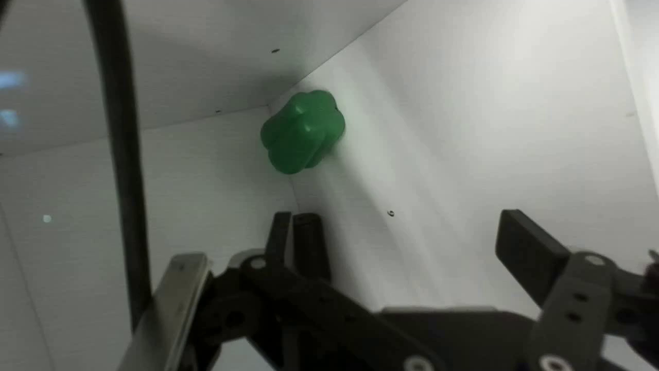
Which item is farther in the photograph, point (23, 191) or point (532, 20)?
point (23, 191)

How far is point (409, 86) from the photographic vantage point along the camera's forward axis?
8.12 inches

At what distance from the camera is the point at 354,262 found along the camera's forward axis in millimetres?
313

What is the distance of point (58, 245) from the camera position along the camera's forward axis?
27.2cm

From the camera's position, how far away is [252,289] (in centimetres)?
10.8

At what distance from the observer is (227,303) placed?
11.0cm

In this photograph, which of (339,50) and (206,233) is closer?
(339,50)

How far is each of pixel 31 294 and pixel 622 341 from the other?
0.348 m

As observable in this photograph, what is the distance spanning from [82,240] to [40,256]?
0.026m

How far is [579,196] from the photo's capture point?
148 millimetres

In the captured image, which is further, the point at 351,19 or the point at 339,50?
the point at 339,50

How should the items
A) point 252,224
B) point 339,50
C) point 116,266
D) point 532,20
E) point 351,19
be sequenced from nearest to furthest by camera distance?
point 532,20, point 351,19, point 339,50, point 116,266, point 252,224

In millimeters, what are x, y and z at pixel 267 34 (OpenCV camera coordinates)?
(-32, -80, 199)

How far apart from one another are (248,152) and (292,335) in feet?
0.887

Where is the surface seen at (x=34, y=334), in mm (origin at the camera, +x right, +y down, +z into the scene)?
(-206, 104, 265)

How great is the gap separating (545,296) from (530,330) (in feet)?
0.169

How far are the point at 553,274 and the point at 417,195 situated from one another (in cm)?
10.8

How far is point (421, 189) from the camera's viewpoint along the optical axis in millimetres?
223

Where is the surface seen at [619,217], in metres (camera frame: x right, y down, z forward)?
(0.107, 0.012, 0.139)

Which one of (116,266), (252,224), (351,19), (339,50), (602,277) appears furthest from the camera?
(252,224)

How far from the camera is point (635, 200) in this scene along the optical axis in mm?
133

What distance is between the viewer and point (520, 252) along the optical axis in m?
0.143

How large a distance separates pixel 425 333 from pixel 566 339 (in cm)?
2.8
